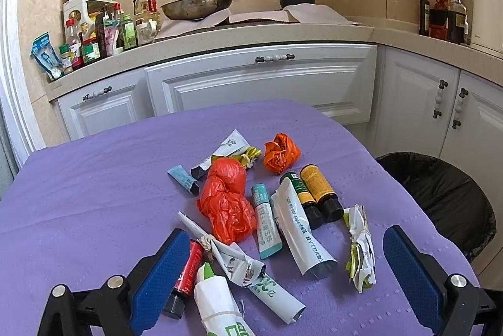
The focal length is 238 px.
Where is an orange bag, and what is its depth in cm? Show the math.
Location: (281, 153)
Endpoints: (263, 166), (293, 142)
Size in the image = √((293 − 263)² + (166 − 142)²) = 38 px
Physical size ≈ 4.9 cm
Distance = focal length × physical size ÷ size in the image = 238 × 4.9 ÷ 38 = 30.7 cm
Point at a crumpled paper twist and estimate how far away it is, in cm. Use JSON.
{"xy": [228, 255], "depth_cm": 18.5}
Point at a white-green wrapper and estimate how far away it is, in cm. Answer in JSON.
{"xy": [227, 327], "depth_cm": 12.4}
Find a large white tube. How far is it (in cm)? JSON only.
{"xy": [300, 232], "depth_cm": 18.4}
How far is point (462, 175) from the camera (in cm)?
39.6
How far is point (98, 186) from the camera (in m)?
0.282
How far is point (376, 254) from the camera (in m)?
0.193
